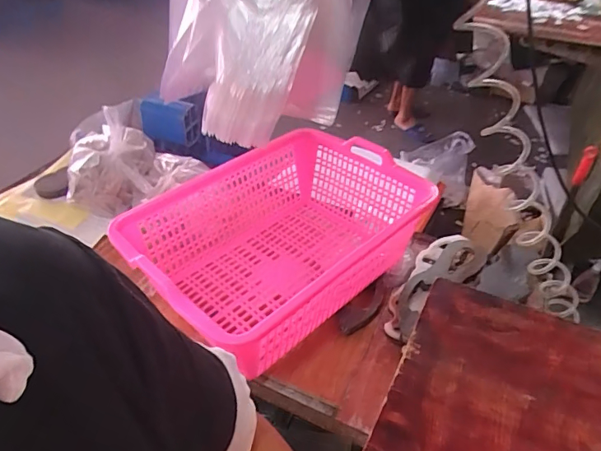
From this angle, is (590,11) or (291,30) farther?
(590,11)

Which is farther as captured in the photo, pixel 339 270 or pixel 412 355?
pixel 339 270

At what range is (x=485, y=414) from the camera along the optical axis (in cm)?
52.7

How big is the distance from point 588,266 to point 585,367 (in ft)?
4.714

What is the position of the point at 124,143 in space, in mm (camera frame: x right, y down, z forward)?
(-395, -184, 1051)

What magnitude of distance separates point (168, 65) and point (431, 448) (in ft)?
2.162

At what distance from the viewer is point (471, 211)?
6.878 ft

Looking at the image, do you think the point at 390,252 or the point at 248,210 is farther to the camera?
the point at 248,210

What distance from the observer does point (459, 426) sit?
51.7 centimetres

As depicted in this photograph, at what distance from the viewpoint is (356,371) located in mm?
801

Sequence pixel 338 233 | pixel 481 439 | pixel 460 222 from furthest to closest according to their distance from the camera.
1. pixel 460 222
2. pixel 338 233
3. pixel 481 439

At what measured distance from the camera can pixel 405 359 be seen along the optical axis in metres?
0.580

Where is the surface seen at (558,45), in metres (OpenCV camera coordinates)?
(0.822, -0.573, 1.488)

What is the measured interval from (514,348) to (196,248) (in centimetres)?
61.5

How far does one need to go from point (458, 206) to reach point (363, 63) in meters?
1.502

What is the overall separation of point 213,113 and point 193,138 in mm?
638

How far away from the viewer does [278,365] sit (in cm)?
82.8

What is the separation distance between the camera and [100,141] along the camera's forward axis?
104.8 centimetres

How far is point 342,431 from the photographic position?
70.5cm

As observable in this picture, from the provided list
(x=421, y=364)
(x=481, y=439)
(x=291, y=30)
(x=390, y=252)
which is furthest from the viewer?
(x=390, y=252)

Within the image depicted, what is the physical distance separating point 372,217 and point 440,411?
536 millimetres

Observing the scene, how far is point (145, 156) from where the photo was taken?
106.1cm

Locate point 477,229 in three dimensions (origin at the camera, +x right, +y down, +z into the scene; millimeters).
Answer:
(760, 16, 2013)
